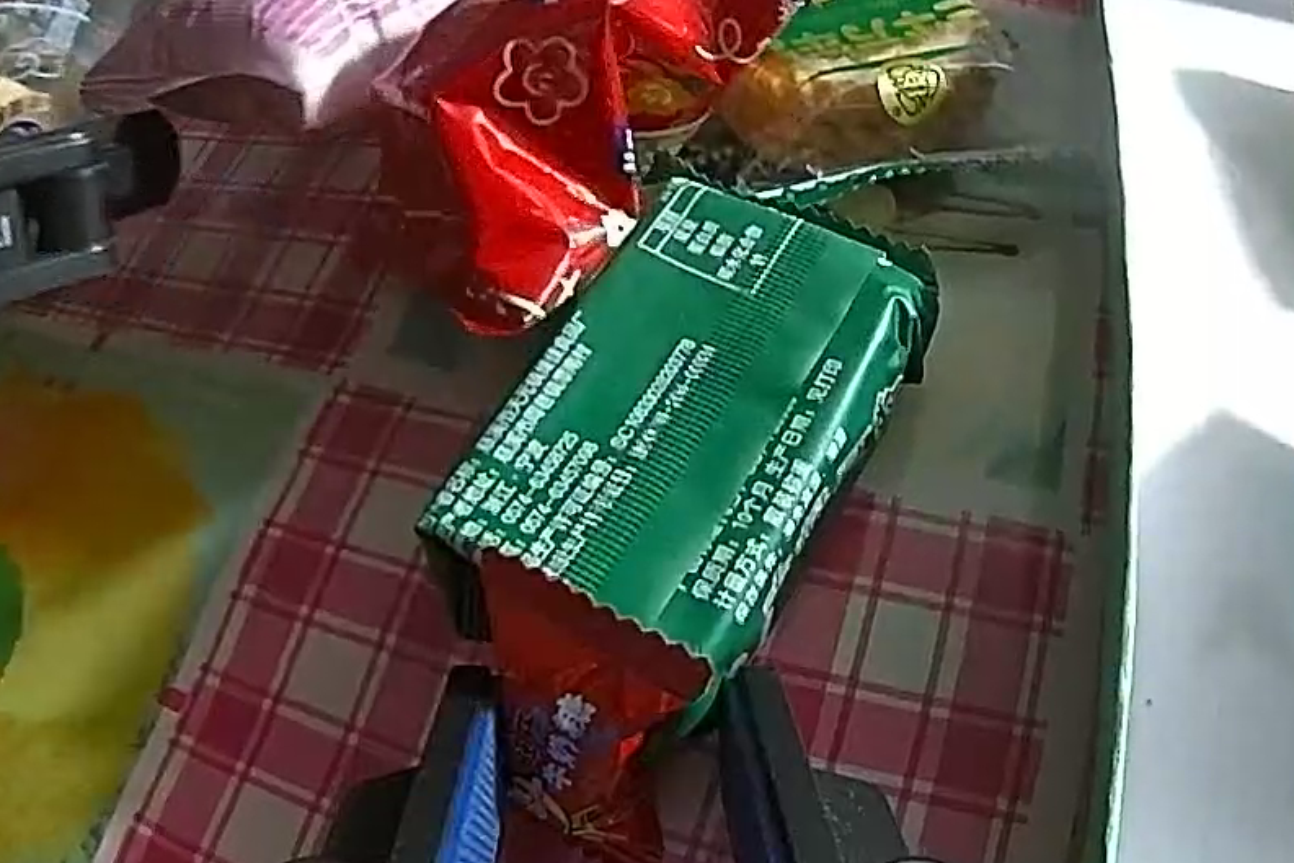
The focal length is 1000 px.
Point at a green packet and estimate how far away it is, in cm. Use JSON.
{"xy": [625, 522], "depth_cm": 11.9}
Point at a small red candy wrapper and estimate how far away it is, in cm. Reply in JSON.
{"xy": [506, 124], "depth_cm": 13.3}
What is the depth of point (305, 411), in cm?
17.1
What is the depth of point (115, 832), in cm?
13.6
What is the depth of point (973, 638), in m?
0.13
